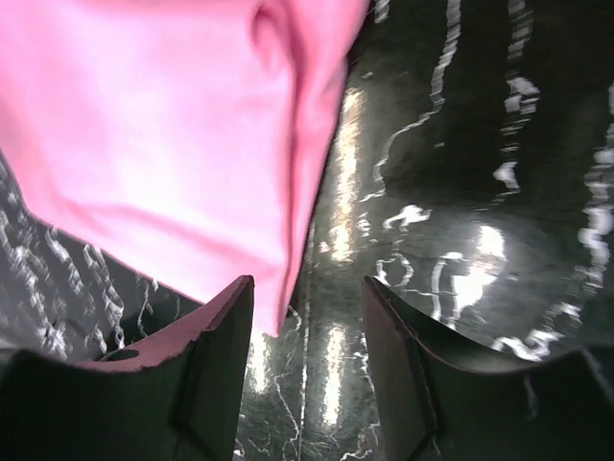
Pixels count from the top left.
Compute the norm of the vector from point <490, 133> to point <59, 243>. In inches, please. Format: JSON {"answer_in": 15.0}
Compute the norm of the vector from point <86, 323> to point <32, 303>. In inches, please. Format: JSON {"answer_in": 4.1}
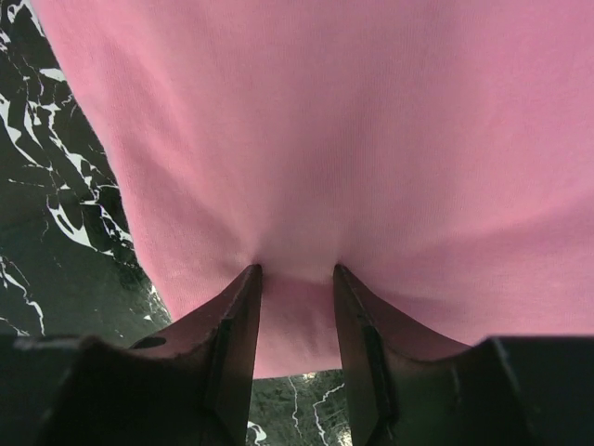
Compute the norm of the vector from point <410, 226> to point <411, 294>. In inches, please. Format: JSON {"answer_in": 1.2}
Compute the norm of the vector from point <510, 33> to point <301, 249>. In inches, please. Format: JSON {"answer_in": 4.0}
